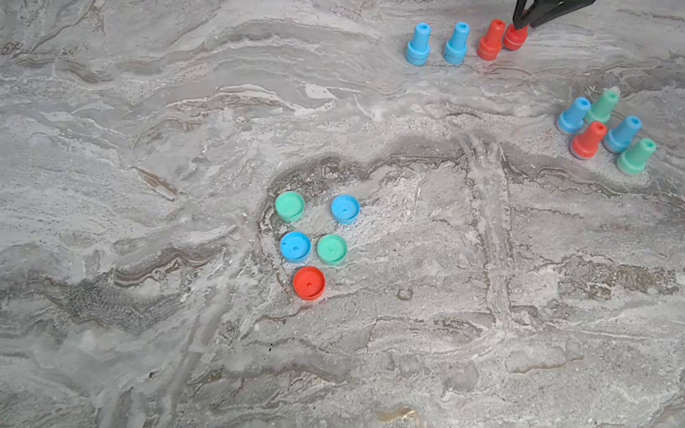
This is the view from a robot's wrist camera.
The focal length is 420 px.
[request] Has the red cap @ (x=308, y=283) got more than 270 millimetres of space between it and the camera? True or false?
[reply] true
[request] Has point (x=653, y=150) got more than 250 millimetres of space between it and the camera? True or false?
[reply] true
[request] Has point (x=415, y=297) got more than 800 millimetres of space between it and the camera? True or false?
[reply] false
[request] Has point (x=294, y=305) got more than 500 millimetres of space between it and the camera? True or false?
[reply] false
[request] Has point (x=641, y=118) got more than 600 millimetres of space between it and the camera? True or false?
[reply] false
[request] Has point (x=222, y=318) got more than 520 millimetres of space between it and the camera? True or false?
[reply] false
